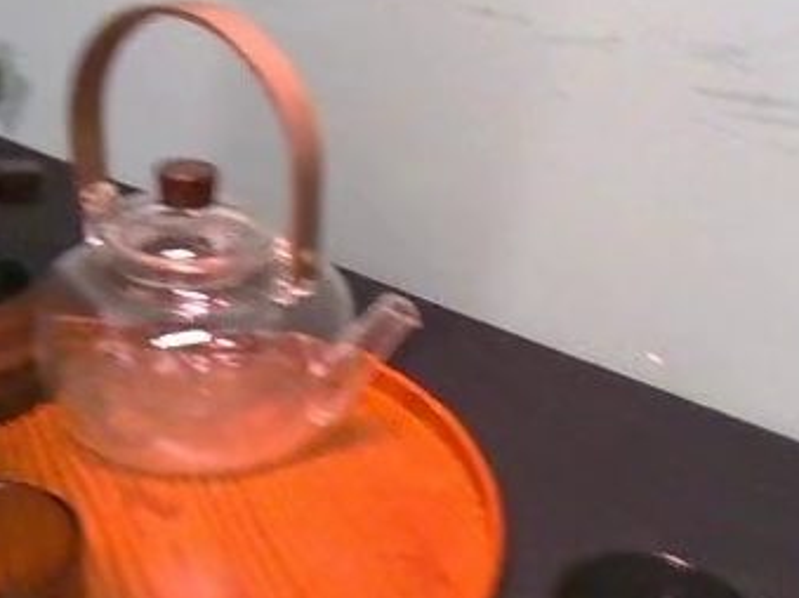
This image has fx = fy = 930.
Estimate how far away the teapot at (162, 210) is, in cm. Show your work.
Actual size ~ 18.9 cm
Opposite edges: (84, 55), (288, 458)
Size in pixels = sqrt((288 - 84)**2 + (458 - 55)**2) = 452 px
Distance = focal length * actual size / size in pixels = 930 * 18.9 / 452 = 38.9 cm
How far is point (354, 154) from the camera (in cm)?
61.8
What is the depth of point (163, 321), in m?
0.382
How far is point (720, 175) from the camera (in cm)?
48.1
